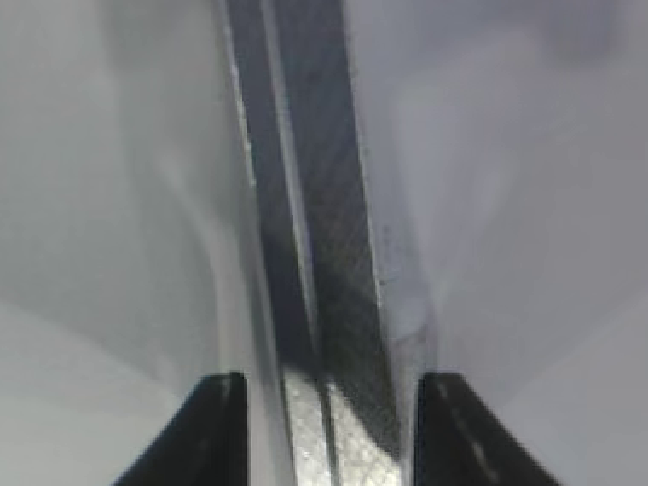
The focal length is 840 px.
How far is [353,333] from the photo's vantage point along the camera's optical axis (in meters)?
0.125

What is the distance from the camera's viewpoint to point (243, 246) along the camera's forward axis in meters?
0.123

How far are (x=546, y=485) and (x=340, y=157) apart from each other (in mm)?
52

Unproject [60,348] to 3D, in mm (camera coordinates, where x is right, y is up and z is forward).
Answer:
(-41, -16, 130)

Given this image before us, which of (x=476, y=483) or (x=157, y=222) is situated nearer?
(x=476, y=483)

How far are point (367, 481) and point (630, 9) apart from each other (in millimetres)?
83

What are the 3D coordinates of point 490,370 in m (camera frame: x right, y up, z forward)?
(0.027, -0.020, 0.135)

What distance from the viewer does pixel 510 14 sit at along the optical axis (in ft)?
0.412

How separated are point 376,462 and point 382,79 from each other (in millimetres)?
58

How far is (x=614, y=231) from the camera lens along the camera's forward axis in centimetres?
13.5

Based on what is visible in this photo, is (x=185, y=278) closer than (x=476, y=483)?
No

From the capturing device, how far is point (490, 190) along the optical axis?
0.128 meters

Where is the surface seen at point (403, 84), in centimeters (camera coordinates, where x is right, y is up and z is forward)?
(1.2, 2.3, 12.1)

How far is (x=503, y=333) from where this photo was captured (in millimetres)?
134

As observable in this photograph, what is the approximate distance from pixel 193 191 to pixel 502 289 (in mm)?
51

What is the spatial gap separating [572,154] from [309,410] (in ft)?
0.185

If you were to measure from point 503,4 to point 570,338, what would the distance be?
0.054 meters

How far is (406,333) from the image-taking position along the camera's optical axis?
130 millimetres

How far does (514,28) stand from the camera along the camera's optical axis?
125 millimetres

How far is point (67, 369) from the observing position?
0.132 meters

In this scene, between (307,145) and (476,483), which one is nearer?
(476,483)
